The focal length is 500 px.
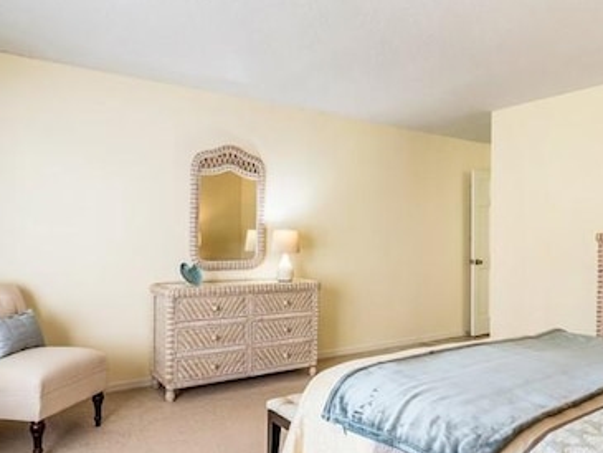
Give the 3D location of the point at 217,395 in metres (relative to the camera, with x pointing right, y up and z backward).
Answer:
(-0.64, -1.29, -3.75)

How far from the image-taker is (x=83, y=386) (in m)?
2.96

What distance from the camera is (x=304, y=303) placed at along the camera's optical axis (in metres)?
4.24

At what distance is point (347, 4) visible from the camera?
2580 mm

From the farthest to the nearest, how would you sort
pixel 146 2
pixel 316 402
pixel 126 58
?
pixel 126 58 > pixel 146 2 > pixel 316 402

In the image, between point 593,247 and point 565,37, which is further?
point 593,247

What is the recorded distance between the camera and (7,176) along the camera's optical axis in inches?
138

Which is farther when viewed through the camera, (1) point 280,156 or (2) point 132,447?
(1) point 280,156

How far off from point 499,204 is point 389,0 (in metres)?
2.63

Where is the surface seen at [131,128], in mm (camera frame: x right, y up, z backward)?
(-1324, 765, -3930)

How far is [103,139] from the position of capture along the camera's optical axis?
3.82 m

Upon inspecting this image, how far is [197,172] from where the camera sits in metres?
4.17

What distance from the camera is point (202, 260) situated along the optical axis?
4195 millimetres

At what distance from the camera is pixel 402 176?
5.39 meters

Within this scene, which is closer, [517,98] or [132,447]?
[132,447]

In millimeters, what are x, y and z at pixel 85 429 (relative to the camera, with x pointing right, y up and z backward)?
(-1342, -1260, -3094)

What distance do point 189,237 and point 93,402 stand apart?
144 centimetres

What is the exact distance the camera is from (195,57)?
341 cm

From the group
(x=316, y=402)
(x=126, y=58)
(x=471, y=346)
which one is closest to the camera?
(x=316, y=402)

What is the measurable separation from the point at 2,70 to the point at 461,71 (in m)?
3.21

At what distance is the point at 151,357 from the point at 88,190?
1.39 m

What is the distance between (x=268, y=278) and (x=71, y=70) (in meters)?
2.27

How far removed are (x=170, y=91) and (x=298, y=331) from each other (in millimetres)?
2239
